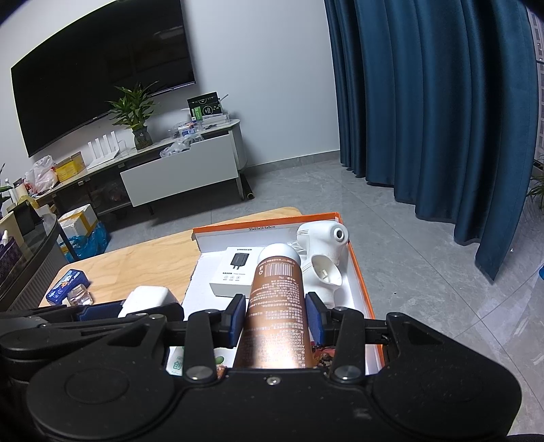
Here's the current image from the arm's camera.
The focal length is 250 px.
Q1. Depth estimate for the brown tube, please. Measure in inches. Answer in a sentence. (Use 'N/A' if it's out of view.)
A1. The distance from the camera to the brown tube is 5.1 inches.

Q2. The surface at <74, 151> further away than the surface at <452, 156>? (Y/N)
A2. Y.

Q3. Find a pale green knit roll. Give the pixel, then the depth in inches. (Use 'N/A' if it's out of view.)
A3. N/A

